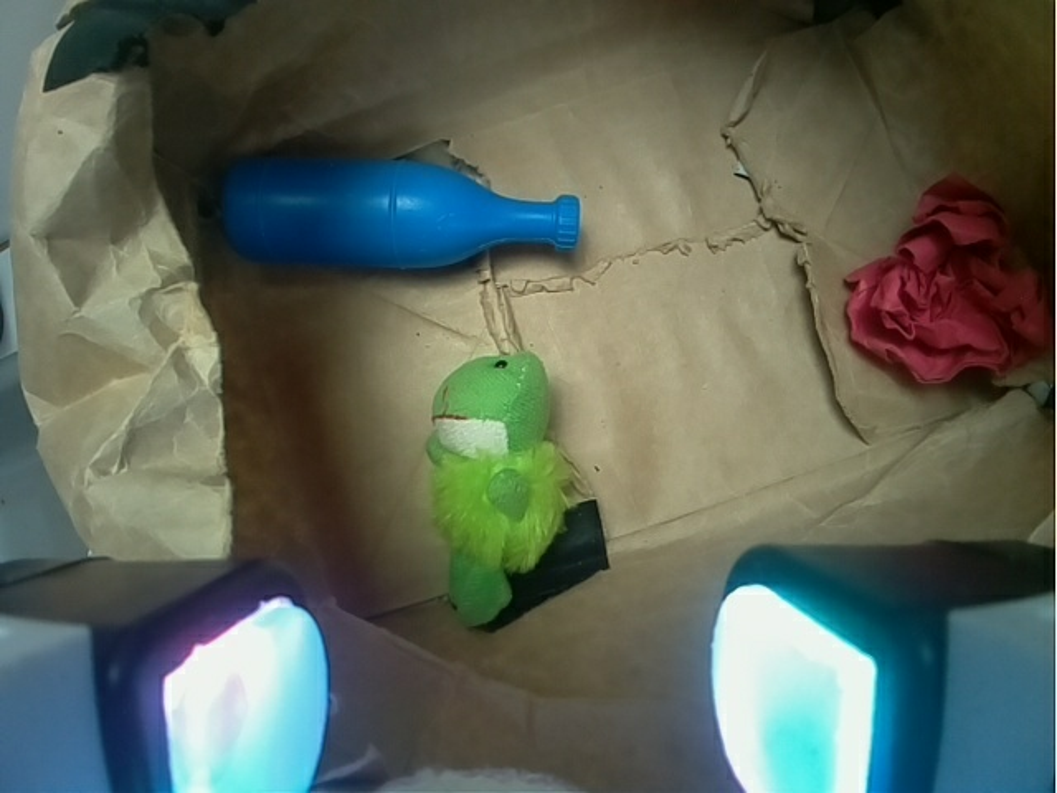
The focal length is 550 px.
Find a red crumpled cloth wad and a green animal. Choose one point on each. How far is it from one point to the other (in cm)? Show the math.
Red crumpled cloth wad: pixel (952, 284), depth ≈ 15.2 cm
Green animal: pixel (492, 470), depth ≈ 15.3 cm
Gap across the image ≈ 14.7 cm
Depth gap = 15.3 - 15.2 = 0.1 cm
Total distance = sqrt(gap across the image^2 + depth gap^2) = sqrt(14.7^2 + 0.1^2) = 14.7 cm
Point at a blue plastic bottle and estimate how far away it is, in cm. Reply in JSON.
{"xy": [385, 215], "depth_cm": 16.7}
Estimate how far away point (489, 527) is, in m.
0.15
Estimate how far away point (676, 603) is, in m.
0.18
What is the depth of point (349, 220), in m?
0.17
